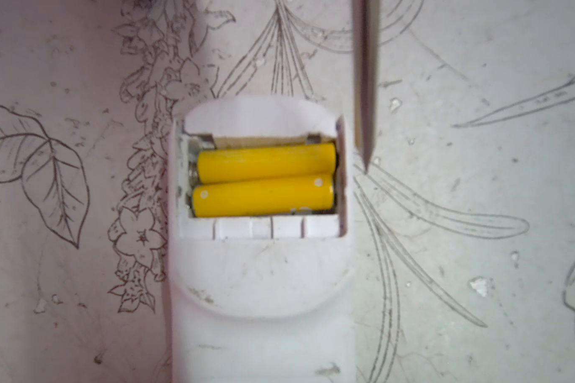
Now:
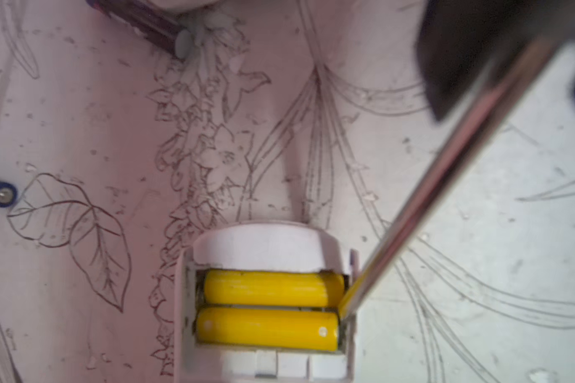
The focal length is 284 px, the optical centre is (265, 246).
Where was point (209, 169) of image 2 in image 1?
[175, 100]
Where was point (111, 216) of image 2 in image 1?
[69, 148]
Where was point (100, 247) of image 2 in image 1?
[56, 181]
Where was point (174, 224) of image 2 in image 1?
[137, 154]
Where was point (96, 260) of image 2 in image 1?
[51, 195]
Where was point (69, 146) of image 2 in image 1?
[26, 78]
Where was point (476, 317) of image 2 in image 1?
[424, 233]
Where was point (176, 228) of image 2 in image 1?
[139, 159]
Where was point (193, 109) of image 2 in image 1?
[160, 44]
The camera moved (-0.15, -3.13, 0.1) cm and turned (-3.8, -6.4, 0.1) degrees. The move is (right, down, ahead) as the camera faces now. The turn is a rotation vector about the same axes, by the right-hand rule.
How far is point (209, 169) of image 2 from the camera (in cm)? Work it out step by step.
In image 1: (175, 100)
Lens distortion: small, but non-square pixels can throw off triangulation
Estimated depth ≈ 10.4 cm
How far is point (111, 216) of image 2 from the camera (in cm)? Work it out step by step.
In image 1: (69, 148)
Lens distortion: small, but non-square pixels can throw off triangulation
Estimated depth ≈ 11.3 cm
